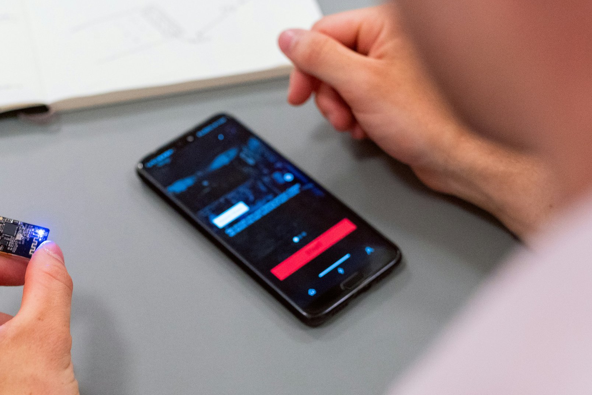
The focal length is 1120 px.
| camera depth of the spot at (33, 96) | 29 inches |
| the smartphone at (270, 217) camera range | 27 inches |
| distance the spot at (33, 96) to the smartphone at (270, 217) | 7 inches |
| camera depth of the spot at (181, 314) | 26 inches |
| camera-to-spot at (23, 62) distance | 29 inches |
